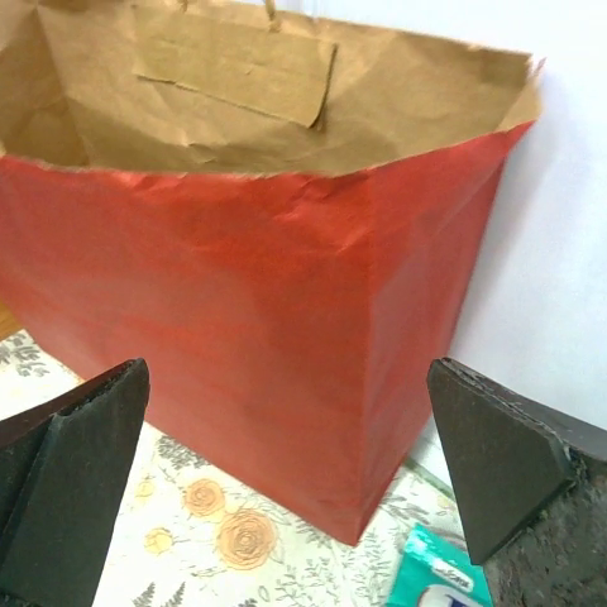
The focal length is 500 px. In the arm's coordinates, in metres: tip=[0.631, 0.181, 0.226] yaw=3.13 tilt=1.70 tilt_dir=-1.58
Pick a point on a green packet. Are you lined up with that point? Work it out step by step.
Green packet: pixel (439, 576)
Where the gripper would land, going straight down: (288, 604)
Error right in the picture: about 0.090 m
Error up in the picture: about 0.011 m
Picture right, in the arm's axes = (cos(yaw), sin(yaw)) = (cos(3.13), sin(3.13)) = (-1.000, 0.012)
Picture up, in the arm's axes = (-sin(yaw), cos(yaw)) = (-0.012, -1.000)
Move = error right * picture right + error up * picture up = 0.090 * (-1.000, 0.012) + 0.011 * (-0.012, -1.000) = (-0.090, -0.010) m
Target = tip + move = (0.631, 0.181) + (-0.090, -0.010) = (0.541, 0.171) m
Distance to move = sqrt((-0.090)^2 + (-0.010)^2) = 0.091 m
Lined up (within 0.02 m)? 0.091 >= 0.02, so no
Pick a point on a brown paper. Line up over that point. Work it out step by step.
Brown paper: pixel (269, 72)
Where the gripper would land, going straight down: (288, 604)
Error right in the picture: about -0.011 m
Error up in the picture: about 0.184 m
Picture right, in the arm's axes = (cos(yaw), sin(yaw)) = (cos(3.13), sin(3.13)) = (-1.000, 0.012)
Picture up, in the arm's axes = (-sin(yaw), cos(yaw)) = (-0.012, -1.000)
Move = error right * picture right + error up * picture up = -0.011 * (-1.000, 0.012) + 0.184 * (-0.012, -1.000) = (0.009, -0.184) m
Target = tip + move = (0.631, 0.181) + (0.009, -0.184) = (0.640, -0.003) m
Distance to move = sqrt(0.009^2 + (-0.184)^2) = 0.184 m
Lined up before moving (within 0.02 m)? 0.184 >= 0.02, so no
